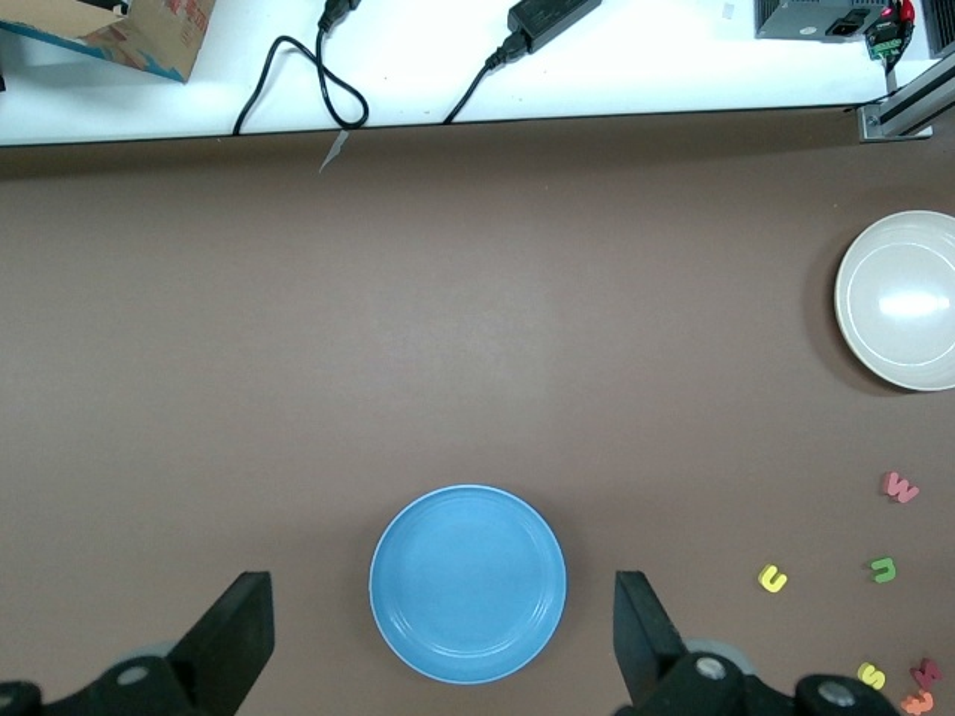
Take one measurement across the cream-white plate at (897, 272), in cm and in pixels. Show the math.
True size: about 18.8 cm
Edge pixels: (895, 215), (895, 384)
Size in the image = 384 - 215 = 169 px
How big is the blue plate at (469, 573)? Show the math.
True size: about 19.9 cm
Edge pixels: (468, 485), (468, 683)
Size in the image = 683 - 485 = 198 px
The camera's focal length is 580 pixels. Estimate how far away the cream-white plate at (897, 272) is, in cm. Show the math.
Depth = focal length * true size / size in the image = 580 * 18.8 / 169 = 64.5 cm
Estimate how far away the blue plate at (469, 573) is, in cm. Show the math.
Depth = focal length * true size / size in the image = 580 * 19.9 / 198 = 58.3 cm
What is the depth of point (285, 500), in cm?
60.0
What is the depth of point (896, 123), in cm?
63.0
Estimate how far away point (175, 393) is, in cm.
60.2
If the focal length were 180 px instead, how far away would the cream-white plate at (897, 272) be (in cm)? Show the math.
Depth = focal length * true size / size in the image = 180 * 18.8 / 169 = 20.0 cm
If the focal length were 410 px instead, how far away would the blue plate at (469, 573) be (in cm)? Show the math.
Depth = focal length * true size / size in the image = 410 * 19.9 / 198 = 41.2 cm
